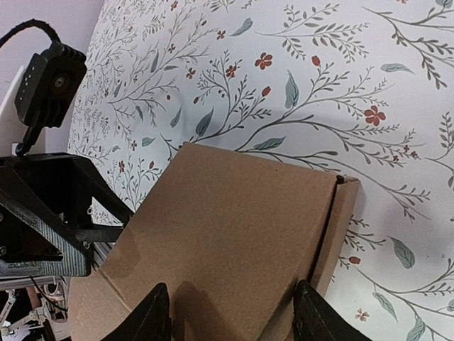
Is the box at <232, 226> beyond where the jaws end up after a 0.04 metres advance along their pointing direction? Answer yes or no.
no
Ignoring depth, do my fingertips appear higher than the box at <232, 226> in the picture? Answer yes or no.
no
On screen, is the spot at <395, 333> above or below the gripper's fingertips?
below
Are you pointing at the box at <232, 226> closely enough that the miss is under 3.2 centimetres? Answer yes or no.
yes
